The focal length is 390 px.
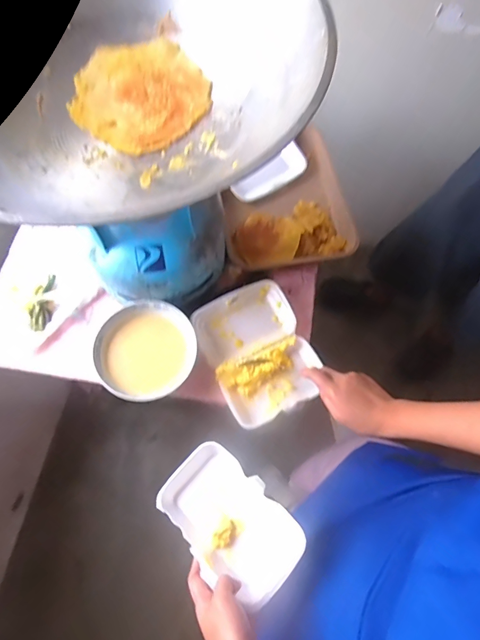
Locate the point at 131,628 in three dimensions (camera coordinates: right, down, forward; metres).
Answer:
(-0.332, 0.946, 1.190)

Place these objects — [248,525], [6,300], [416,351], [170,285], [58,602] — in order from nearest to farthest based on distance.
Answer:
[248,525] < [170,285] < [6,300] < [58,602] < [416,351]

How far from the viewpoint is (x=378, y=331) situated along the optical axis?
1533 millimetres

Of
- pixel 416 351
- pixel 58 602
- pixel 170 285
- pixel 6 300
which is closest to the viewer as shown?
pixel 170 285

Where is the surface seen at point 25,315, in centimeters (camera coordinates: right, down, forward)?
(-39.6, -0.8, 71.8)

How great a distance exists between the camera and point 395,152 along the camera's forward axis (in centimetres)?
142.6

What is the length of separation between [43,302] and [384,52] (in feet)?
3.739

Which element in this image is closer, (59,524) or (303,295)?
(303,295)

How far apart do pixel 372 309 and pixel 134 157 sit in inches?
48.59

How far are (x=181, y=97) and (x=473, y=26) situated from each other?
75.8cm

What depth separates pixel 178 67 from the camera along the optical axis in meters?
0.475

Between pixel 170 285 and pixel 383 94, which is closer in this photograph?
pixel 170 285

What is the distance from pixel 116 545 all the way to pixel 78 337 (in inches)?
34.93

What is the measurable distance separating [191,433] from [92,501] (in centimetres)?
38.7

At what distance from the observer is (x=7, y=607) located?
1139mm

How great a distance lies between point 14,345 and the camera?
714 mm

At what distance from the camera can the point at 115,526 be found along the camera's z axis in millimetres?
1269

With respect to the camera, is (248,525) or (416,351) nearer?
(248,525)

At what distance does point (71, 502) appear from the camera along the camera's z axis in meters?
1.270

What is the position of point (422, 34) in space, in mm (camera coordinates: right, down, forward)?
(465, -725, 985)

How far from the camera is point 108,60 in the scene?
0.484m

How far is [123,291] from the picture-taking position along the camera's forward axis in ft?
2.207

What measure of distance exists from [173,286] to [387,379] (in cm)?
123.8
